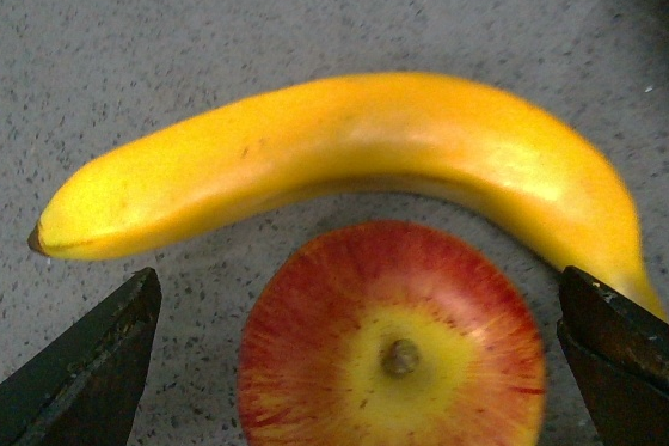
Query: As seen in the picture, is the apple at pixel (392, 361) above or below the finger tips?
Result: Below.
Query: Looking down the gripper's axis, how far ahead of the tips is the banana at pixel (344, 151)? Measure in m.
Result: Around 0.047 m.
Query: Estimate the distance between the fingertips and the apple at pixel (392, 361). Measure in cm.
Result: Around 1.9 cm.
